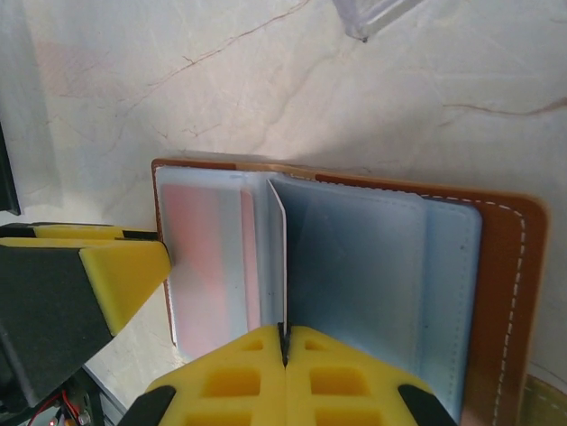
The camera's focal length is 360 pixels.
Let me check the distance from the spot at pixel (360,47) to the red credit card @ (201,266). (Unit: cm)
11.0
Tell which is farther away: the spot at pixel (176,278) or the spot at pixel (97,264).
spot at pixel (176,278)
Estimate the camera's range to the red credit card @ (201,266). (Unit: cm)
15.9
The spot at pixel (162,336) or the spot at pixel (375,168), farther from camera?
spot at pixel (162,336)
I need the actual distance from the spot at pixel (434,316) to the spot at pixel (553,403), not the on-screen one. (Unit: cm)
3.2
Compute the depth of the spot at pixel (553,403) in camera coordinates. (Unit: cm)
8.6
distance camera the spot at pixel (434,316)
(Unit: cm)
9.7
